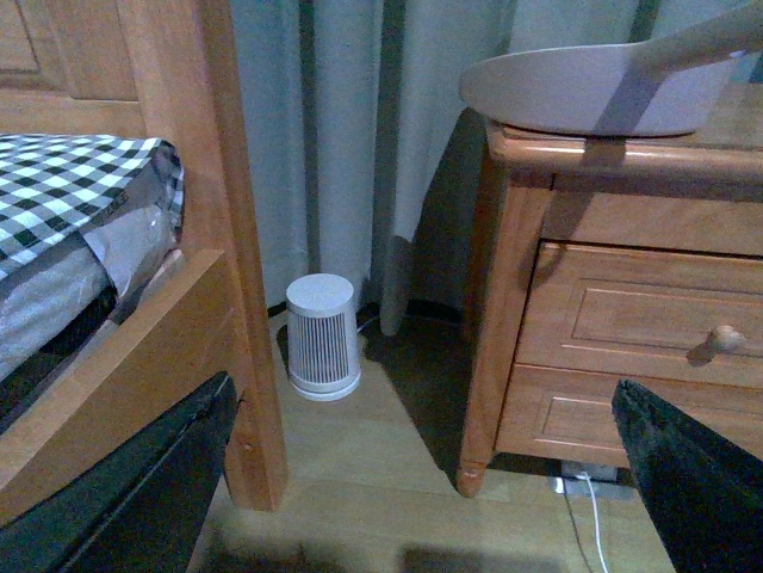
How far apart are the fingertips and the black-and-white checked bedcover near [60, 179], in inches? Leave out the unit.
11.4
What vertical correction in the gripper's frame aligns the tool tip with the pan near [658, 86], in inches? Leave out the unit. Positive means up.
1.1
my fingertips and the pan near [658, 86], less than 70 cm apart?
Yes
